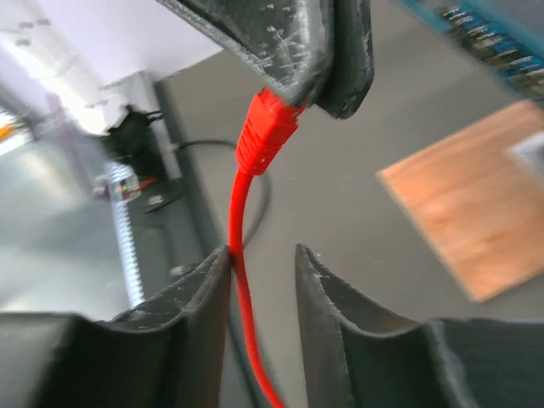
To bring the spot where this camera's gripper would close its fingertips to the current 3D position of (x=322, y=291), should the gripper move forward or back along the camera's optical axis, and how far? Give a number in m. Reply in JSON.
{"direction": "back", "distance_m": 0.057}

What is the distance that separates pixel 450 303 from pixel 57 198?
720 mm

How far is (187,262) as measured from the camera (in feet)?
1.747

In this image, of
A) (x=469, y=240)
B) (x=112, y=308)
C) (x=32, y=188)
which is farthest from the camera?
(x=32, y=188)

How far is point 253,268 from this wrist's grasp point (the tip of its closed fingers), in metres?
0.366

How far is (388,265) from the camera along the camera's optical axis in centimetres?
46.0

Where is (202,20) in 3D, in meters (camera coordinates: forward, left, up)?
(0.100, 0.021, 0.056)

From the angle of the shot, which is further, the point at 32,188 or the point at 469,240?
the point at 32,188

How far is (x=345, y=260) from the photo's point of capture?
478 millimetres

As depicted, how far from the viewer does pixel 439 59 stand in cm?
60.4

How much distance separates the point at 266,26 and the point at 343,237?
430 mm

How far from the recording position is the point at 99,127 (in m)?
0.489

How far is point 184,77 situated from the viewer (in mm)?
756

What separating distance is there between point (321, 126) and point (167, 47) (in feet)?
1.495

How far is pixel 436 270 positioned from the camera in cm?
44.2

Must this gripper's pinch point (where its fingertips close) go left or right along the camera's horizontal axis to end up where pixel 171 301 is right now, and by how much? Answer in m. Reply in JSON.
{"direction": "left", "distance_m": 0.022}

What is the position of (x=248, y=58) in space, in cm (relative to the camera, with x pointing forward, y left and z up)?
(9.3, 0.7, 4.2)

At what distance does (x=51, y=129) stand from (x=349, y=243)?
737 millimetres

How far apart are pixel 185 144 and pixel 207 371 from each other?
0.624 meters

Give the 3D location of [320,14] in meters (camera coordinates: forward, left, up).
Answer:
(0.075, -0.011, 0.044)

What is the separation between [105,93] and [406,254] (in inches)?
19.21

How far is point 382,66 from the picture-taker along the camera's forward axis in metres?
0.628

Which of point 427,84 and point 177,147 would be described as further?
point 177,147

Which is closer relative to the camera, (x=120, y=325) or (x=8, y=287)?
(x=120, y=325)

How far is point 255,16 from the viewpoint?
0.090 m

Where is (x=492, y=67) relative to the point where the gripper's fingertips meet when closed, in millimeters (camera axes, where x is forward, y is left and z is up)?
(89, -163, 121)

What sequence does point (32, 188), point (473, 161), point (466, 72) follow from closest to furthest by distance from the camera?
point (473, 161) → point (466, 72) → point (32, 188)
